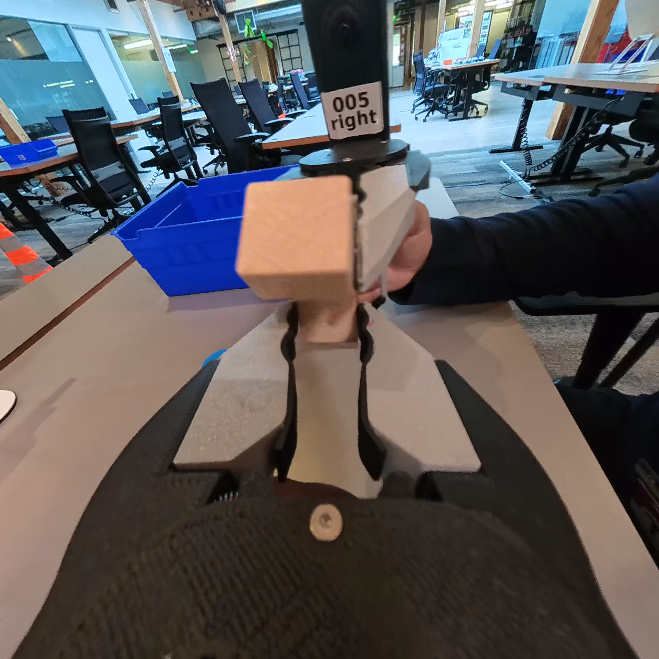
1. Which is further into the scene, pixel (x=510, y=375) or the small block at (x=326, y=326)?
Farther: pixel (x=510, y=375)
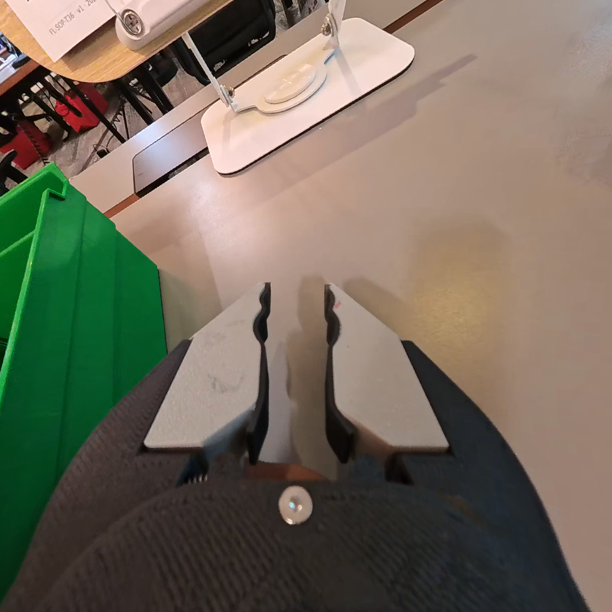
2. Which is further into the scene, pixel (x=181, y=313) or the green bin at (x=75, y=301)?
Farther: pixel (x=181, y=313)
